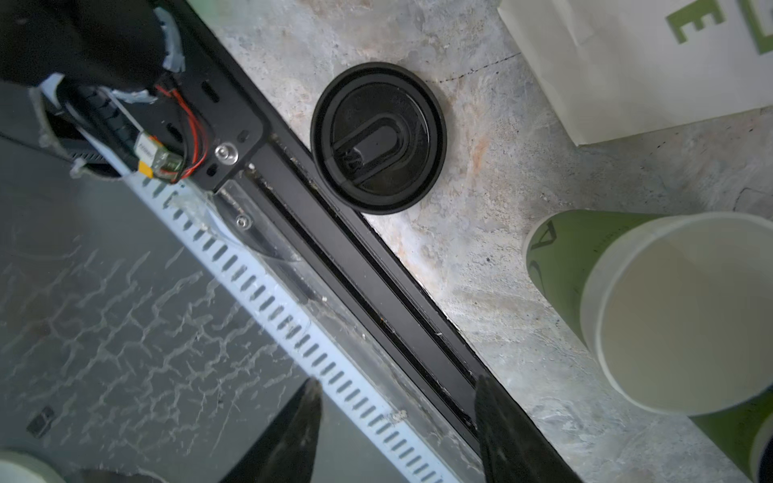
Question: How wide is the black lid seen at (377, 121) where the fingers would close on it (centimetres)? Answer in JSON.
Answer: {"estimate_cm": 8.8}

